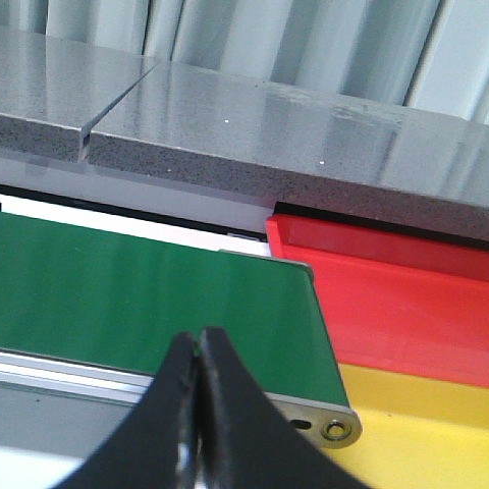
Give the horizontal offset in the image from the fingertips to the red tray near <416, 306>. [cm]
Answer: right: 21.6 cm
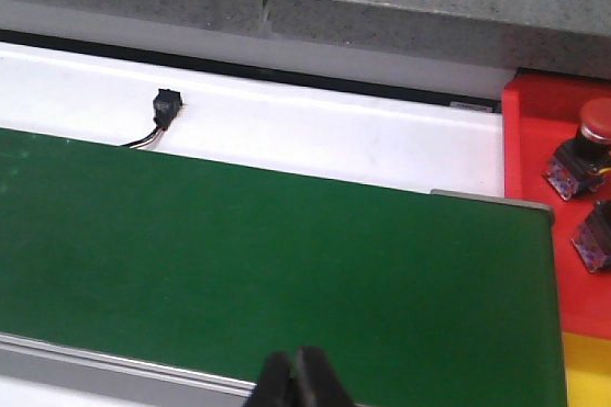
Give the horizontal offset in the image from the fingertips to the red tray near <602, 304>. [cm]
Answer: right: 21.8 cm
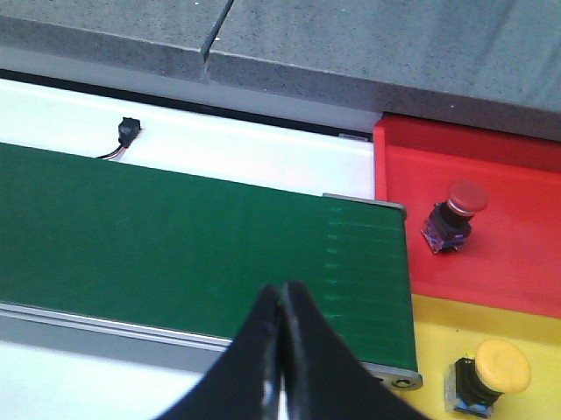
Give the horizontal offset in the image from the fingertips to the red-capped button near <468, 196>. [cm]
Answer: right: 17.2 cm
